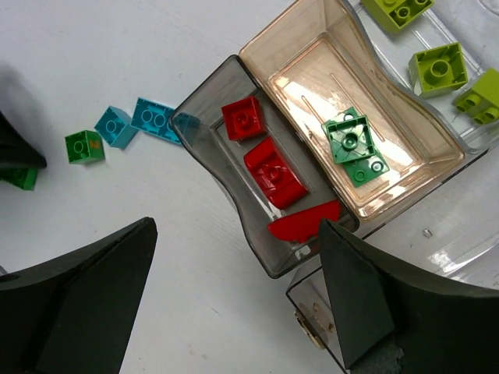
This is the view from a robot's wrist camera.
Does hugging the left side of the frame give more or less clearance from the small green brick seen at (437, 69) than hugging the right side?
Options: less | more
=> more
If I'm looking into the lens and want the green lego seen at (83, 144) moved next to the small green brick seen at (437, 69), do I move it to my right or left?
Options: right | left
=> left
